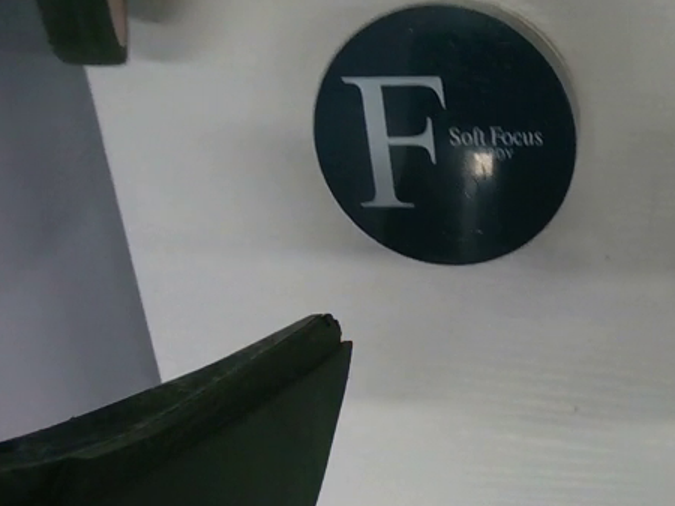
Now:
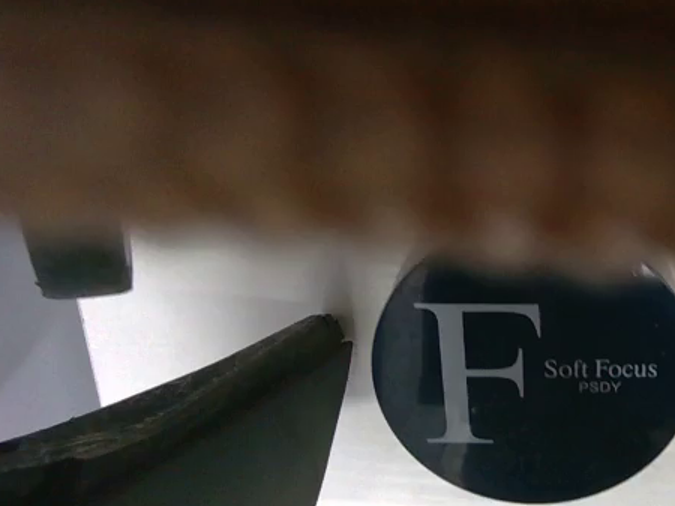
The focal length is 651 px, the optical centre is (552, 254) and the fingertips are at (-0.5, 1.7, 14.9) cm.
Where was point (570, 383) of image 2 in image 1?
[471, 149]
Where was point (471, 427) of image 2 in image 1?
[395, 191]
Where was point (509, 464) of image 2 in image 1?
[428, 226]
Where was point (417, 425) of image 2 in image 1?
[353, 191]
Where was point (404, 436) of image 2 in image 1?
[346, 204]
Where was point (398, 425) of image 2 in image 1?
[342, 197]
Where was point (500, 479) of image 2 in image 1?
[419, 239]
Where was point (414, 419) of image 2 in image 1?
[351, 186]
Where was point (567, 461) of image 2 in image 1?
[476, 224]
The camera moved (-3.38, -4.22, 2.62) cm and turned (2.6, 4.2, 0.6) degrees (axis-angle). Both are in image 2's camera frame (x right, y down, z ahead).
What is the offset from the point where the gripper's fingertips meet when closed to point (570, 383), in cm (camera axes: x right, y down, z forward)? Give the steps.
In image 1: (471, 149)
Lens distortion: small
Corrected for the turn = (471, 149) rotated by (-2.6, -4.2, -0.6) degrees = (422, 179)
Disparity in y = 179 − 383 = -204 px
Pixels from centre = 179 − 254 = -75 px
Depth = (focal length × move down − pixels from centre × move ahead) / disparity = (651 × (-4.22) − (-75) × 2.62) / (-204) = (-2747.22 − (-196.5)) / (-204) = -2550.72 / (-204) = 12.5 cm
Right of the camera = (x − centre x) × depth / focal length = (570 − 552) × 12.5 / 651 = 0.3 cm
Down from the camera = (y − centre y) × depth / focal length = (383 − 254) × 12.5 / 651 = 2.5 cm
Offset = (right, down, depth) − fingertips = (0.3, 2.5, 12.5) − (-0.5, 1.7, 14.9) = (0.8, 0.8, -2.4) cm
If I closed now, would that point be between the fingertips? maybe
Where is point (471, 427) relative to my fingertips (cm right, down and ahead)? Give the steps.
In image 1: (395, 191)
Lens distortion: small
Corrected for the turn = (395, 191) rotated by (-2.6, -4.2, -0.6) degrees = (344, 222)
Disparity in y = 222 − 427 = -205 px
Pixels from centre = 222 − 254 = -32 px
Depth = (focal length × move down − pixels from centre × move ahead) / disparity = (651 × (-4.22) − (-32) × 2.62) / (-205) = (-2747.22 − (-83.84)) / (-205) = -2663.38 / (-205) = 13.0 cm
Right of the camera = (x − centre x) × depth / focal length = (471 − 552) × 13.0 / 651 = -1.6 cm
Down from the camera = (y − centre y) × depth / focal length = (427 − 254) × 13.0 / 651 = 3.5 cm
Offset = (right, down, depth) − fingertips = (-1.6, 3.5, 13.0) − (-0.5, 1.7, 14.9) = (-1.1, 1.8, -1.9) cm
If I closed now, would that point be between the fingertips? maybe
